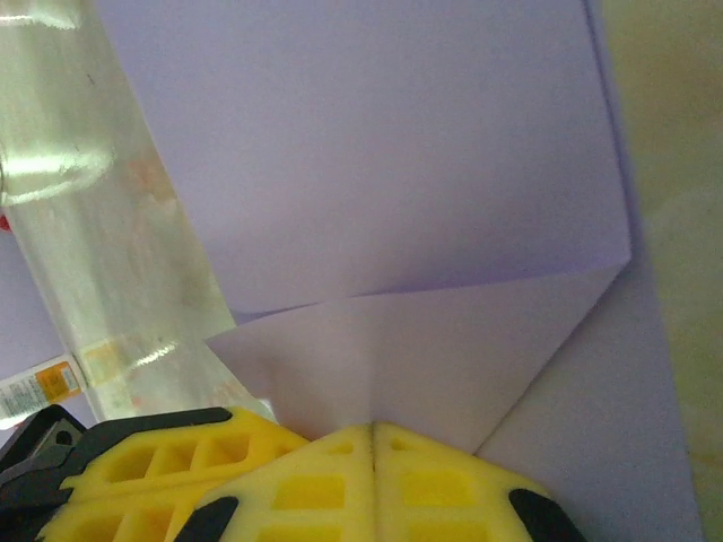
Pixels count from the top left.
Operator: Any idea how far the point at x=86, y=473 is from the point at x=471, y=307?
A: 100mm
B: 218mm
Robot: A
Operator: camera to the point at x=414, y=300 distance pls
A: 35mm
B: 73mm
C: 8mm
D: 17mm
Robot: B
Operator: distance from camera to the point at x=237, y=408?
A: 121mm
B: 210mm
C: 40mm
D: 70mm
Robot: A
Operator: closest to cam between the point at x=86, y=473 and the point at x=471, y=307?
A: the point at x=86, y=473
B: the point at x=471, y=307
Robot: B
